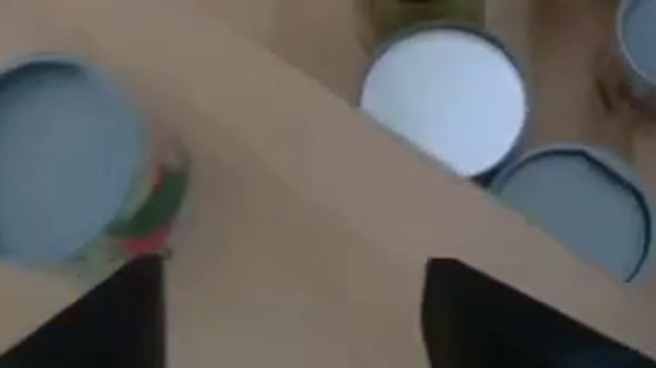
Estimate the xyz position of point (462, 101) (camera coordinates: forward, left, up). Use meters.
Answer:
(0.320, -0.052, 0.033)

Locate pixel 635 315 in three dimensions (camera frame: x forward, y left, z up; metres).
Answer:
(0.244, -0.089, -0.039)

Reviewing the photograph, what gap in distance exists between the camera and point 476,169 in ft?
1.02

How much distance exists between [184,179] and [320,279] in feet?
0.18

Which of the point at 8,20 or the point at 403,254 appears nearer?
the point at 403,254

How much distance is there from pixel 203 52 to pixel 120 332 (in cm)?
21.8

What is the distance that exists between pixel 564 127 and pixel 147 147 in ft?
0.83

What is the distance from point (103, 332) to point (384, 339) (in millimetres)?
182

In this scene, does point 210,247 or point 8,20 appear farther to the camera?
point 8,20

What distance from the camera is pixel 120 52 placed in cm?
29.0

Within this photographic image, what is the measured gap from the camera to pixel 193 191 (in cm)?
27.3

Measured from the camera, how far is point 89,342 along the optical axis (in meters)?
0.07

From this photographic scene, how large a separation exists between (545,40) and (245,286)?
236mm

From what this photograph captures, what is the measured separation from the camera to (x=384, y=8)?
1.139 feet

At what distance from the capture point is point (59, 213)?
0.22 meters

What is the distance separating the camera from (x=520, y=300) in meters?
0.09

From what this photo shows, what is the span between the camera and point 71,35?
0.29m

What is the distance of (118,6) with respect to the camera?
29.5 centimetres

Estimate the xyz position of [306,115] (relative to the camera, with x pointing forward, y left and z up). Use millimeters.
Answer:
(273, 8, 24)

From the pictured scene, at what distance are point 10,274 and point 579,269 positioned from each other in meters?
0.19
